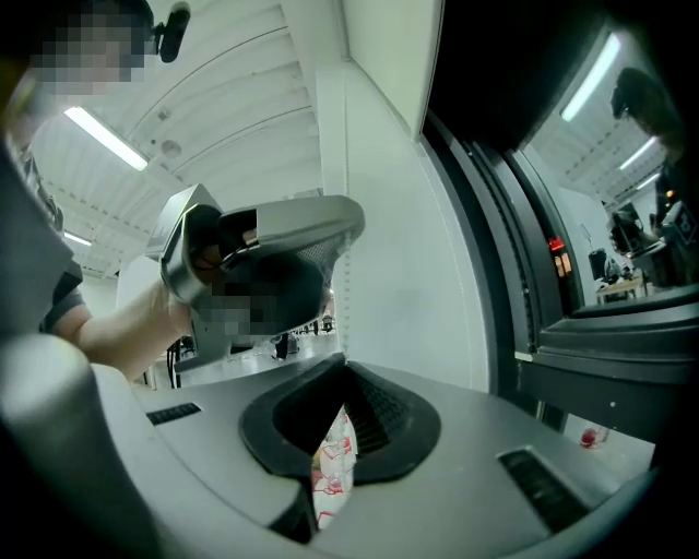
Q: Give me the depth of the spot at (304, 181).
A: 162.8 cm
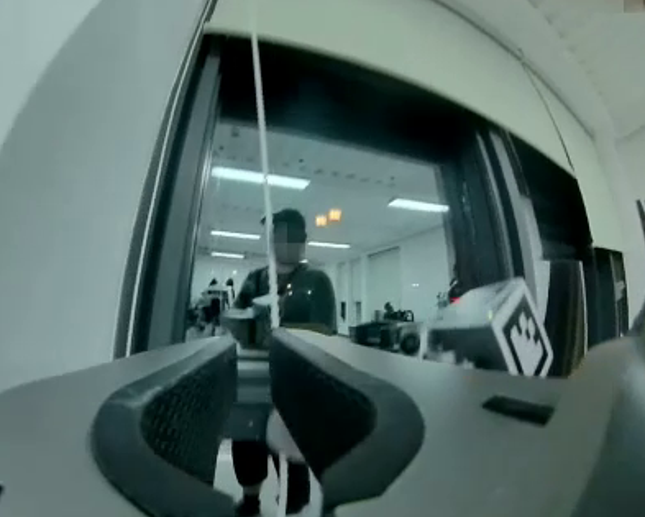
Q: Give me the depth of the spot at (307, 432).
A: 8.5 cm
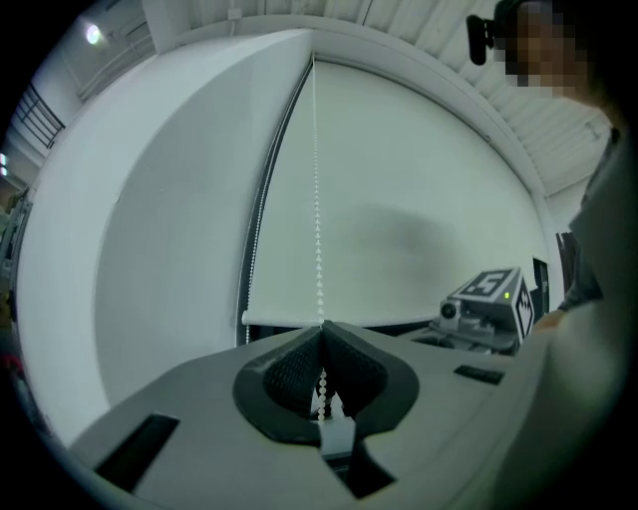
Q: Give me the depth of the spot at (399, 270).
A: 26.9 cm
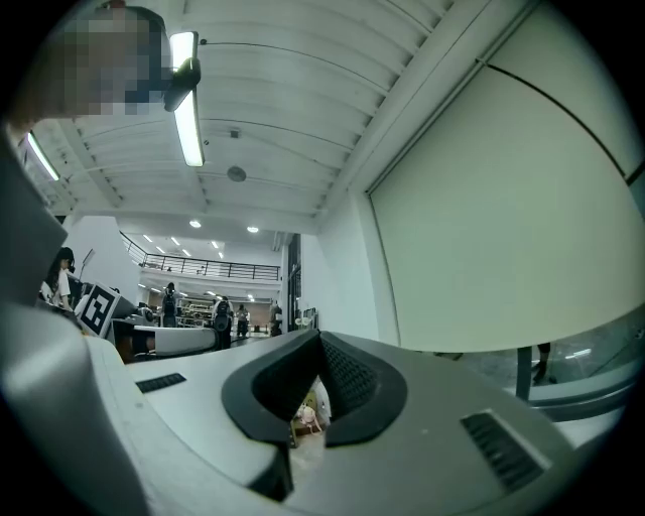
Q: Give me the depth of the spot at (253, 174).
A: 159.9 cm
